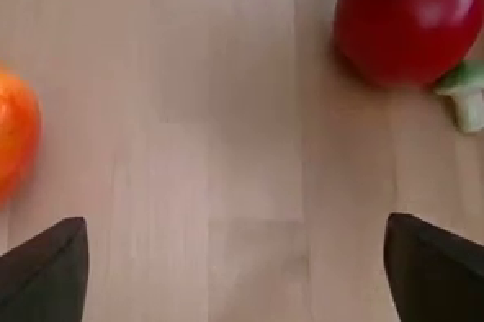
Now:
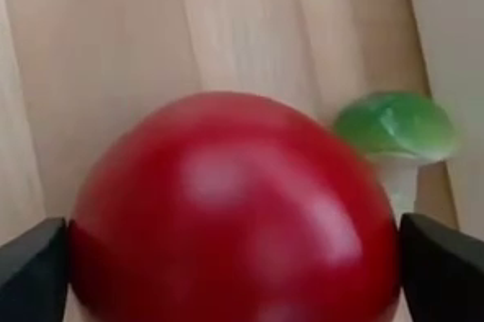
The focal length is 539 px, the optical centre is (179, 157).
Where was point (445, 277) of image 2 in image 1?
on the gripper
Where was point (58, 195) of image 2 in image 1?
[297, 81]
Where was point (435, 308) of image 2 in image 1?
on the gripper
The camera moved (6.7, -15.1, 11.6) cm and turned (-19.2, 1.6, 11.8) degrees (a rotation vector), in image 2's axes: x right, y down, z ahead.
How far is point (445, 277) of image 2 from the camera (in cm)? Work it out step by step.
In image 1: it moves with the camera, so can't triangulate
Depth ≈ 8.9 cm
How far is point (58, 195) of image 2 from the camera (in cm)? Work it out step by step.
In image 1: (297, 81)
Lens distortion: small
Without the rotation = (297, 81) rotated by (19.2, -1.6, -11.8) degrees = (254, -143)
Disparity in y = -143 - 195 = -338 px
Pixels from centre = -143 - 157 = -300 px
Depth = (focal length * move down - pixels from centre * move ahead) / disparity = (539 * (-15.1) - (-300) * 11.6) / (-338) = (-8138.9 - (-3480)) / (-338) = -4658.9 / (-338) = 13.8 cm
